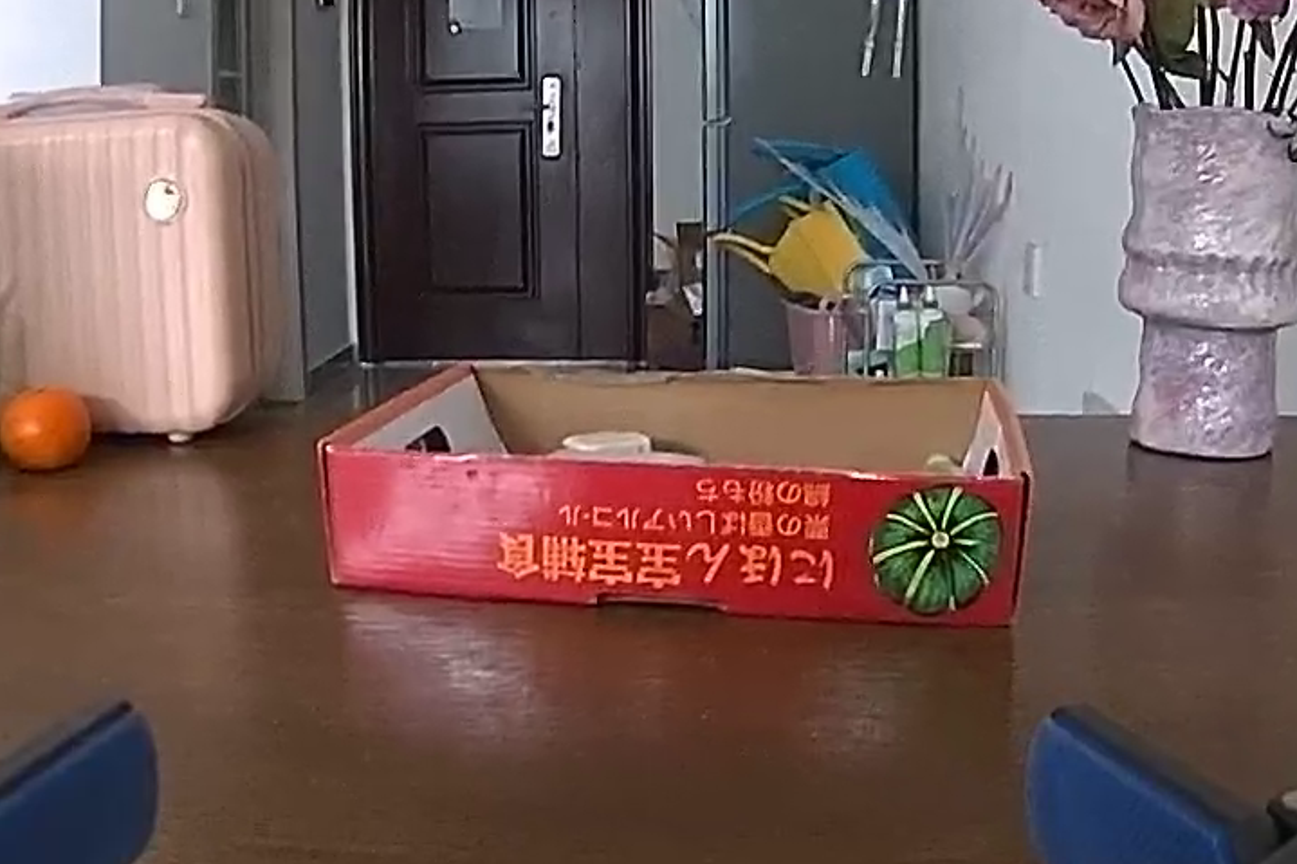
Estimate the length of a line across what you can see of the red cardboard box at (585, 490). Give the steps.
Actual size ≈ 32.0 cm
Edges: (324, 482), (1027, 505)
Size in pixels = sqrt((1027 - 324)^2 + (505 - 482)^2) = 703 px
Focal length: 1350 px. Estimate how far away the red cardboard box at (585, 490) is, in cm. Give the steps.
Depth = focal length * actual size / size in pixels = 1350 * 32.0 / 703 = 61.5 cm
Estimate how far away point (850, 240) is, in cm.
298.5
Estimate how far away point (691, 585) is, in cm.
60.0
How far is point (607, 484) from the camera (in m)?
0.596
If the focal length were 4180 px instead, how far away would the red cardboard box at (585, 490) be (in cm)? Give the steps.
Depth = focal length * actual size / size in pixels = 4180 * 32.0 / 703 = 190.3 cm
